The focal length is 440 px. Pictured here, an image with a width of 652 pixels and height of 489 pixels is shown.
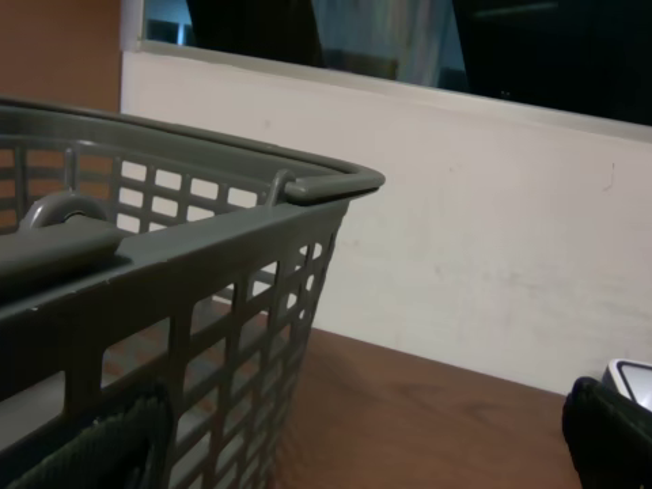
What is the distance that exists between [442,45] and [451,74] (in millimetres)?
40

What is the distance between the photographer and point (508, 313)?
23.38 inches

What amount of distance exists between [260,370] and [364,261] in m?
0.43

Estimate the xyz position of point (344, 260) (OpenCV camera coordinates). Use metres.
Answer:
(0.028, 0.023, 0.649)

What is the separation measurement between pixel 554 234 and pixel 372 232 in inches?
9.61

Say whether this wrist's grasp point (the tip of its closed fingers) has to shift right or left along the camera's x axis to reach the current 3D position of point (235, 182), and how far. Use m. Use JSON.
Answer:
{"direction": "left", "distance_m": 0.077}

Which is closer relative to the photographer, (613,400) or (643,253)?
(613,400)

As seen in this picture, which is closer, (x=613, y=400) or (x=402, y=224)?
(x=613, y=400)

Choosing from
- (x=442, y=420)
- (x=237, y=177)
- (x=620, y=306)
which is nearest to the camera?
(x=237, y=177)

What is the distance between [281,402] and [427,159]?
15.91 inches

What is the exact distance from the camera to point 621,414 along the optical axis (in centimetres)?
7.1

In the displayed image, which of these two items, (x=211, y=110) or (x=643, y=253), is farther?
(x=211, y=110)

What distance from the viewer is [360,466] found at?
1.367 ft

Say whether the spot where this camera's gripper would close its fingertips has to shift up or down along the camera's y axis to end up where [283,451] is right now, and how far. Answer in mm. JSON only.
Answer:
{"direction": "down", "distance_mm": 163}

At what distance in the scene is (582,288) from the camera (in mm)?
558

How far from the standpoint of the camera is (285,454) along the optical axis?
421mm

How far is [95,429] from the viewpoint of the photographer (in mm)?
75

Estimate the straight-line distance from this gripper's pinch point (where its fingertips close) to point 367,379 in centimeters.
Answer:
49.2

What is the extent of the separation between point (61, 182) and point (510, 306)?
53.4cm

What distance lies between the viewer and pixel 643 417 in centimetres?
6.9

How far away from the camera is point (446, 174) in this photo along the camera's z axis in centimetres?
58.0

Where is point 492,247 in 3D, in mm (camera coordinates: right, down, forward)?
(226, 5, 582)

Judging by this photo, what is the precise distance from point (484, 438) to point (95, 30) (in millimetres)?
711

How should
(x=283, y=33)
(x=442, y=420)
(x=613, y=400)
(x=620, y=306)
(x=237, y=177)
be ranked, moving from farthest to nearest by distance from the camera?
(x=283, y=33) → (x=620, y=306) → (x=442, y=420) → (x=237, y=177) → (x=613, y=400)

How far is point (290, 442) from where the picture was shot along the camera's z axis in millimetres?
438

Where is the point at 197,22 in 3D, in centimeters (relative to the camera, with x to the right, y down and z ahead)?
(-19.2, -33.5, 68.1)

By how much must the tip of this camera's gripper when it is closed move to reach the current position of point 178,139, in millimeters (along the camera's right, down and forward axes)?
(-125, -118, 270)
